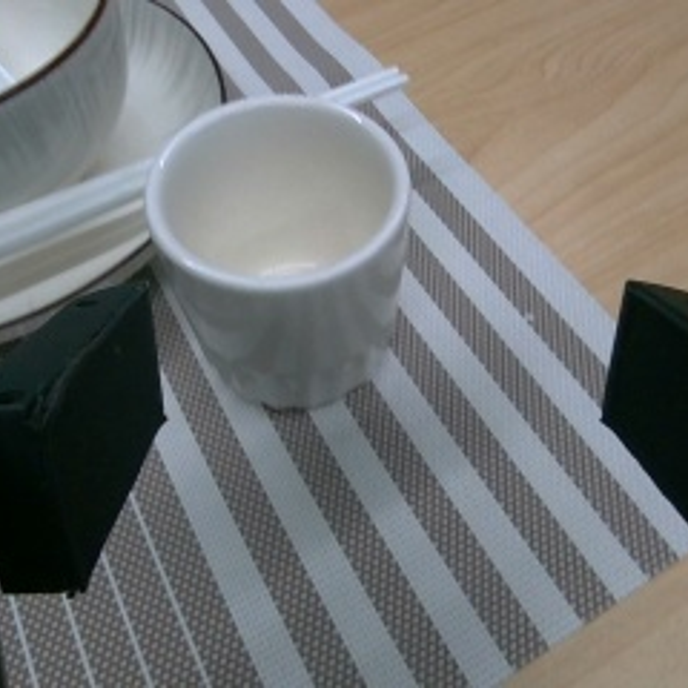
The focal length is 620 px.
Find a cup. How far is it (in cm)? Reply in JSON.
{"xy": [279, 242], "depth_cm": 20.0}
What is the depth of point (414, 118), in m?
0.262
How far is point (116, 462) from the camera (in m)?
0.087
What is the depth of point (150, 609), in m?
0.166
